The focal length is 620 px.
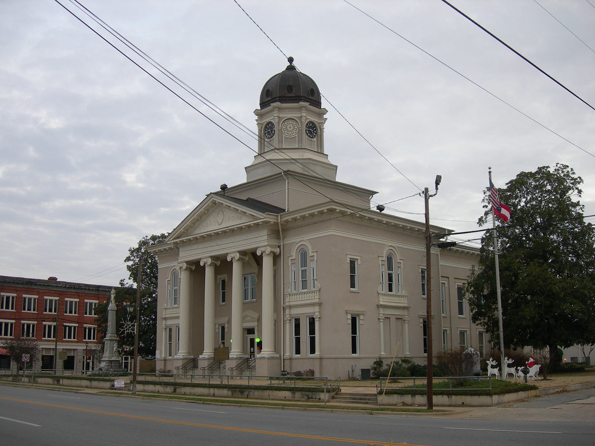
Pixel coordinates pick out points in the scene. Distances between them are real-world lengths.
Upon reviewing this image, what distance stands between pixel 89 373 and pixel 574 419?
45687mm

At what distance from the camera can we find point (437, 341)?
46094 mm

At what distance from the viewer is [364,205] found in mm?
48812

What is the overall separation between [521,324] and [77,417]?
2977 cm

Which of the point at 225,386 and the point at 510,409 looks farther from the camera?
the point at 225,386

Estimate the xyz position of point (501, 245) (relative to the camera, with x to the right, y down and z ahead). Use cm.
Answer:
(1411, 154, 4316)

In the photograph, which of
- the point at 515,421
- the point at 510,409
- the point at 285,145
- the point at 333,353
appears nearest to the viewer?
the point at 515,421

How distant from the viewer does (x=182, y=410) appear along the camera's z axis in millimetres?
23016

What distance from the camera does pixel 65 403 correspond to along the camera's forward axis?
87.7 feet

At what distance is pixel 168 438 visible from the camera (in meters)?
14.3

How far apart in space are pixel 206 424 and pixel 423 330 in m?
29.8

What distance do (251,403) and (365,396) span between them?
491 cm

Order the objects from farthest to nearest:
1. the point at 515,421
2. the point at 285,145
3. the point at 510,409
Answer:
the point at 285,145, the point at 510,409, the point at 515,421

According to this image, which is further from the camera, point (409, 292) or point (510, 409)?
point (409, 292)

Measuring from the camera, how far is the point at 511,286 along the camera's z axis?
135ft

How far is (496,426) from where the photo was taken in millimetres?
16438

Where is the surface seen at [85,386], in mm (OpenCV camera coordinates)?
(-14945, 11542, 44094)

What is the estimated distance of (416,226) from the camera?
44656mm

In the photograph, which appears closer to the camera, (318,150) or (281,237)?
(281,237)

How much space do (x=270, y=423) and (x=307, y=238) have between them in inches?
919

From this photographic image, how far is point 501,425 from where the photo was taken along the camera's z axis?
1678 centimetres

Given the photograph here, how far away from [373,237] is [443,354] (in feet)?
28.8

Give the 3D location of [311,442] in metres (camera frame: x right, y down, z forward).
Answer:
(0.29, 4.70, 13.39)
